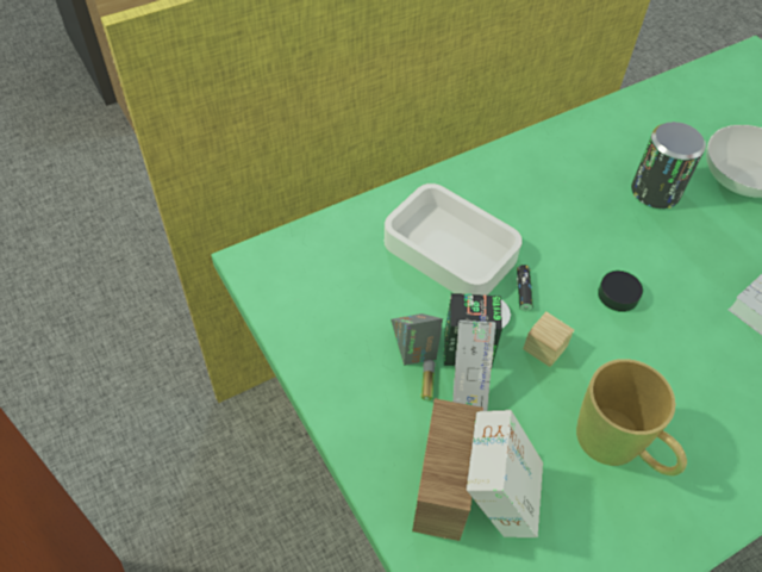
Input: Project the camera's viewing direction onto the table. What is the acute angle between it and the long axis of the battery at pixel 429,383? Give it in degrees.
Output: 4 degrees
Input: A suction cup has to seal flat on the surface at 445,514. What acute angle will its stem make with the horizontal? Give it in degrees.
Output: 0 degrees
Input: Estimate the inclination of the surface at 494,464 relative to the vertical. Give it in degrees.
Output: 63 degrees
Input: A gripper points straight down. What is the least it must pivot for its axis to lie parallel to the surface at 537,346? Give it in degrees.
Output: 1 degree
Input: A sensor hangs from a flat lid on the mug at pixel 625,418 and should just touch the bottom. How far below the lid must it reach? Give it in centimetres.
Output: 10 cm
